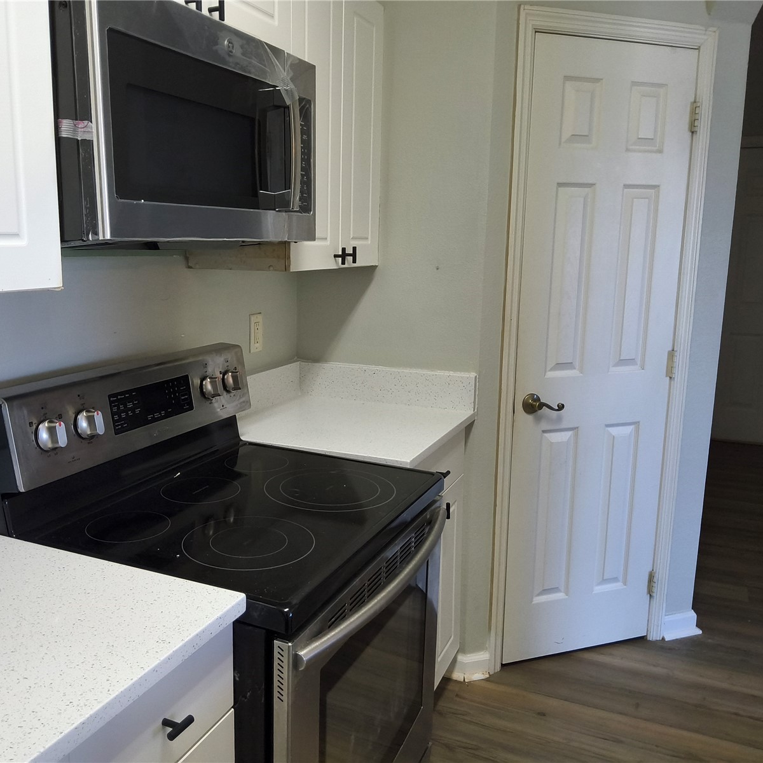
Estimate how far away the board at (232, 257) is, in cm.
188.1
